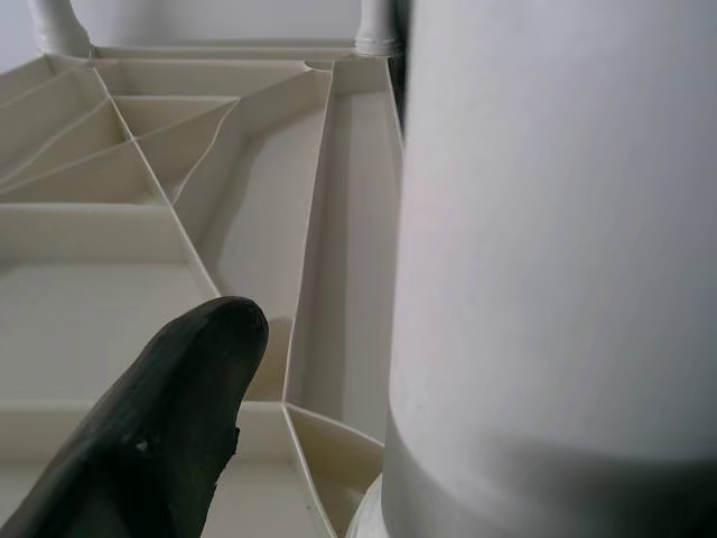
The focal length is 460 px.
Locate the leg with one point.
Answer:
[559,224]

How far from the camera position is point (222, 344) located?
0.260 feet

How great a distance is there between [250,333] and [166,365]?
0.026m

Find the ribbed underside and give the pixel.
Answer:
(168, 224)

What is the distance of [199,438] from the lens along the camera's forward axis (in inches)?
2.66

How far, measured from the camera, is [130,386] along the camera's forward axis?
0.210 feet

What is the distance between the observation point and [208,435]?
0.232ft

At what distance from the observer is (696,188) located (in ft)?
0.255

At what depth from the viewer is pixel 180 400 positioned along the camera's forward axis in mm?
65

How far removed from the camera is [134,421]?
2.32 inches

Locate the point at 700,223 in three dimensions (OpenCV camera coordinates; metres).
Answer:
(0.061, -0.007, 0.079)

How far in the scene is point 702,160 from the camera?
0.251ft

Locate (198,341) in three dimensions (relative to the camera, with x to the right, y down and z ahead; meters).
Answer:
(-0.026, 0.013, 0.074)

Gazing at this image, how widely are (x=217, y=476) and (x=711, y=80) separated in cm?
10.4
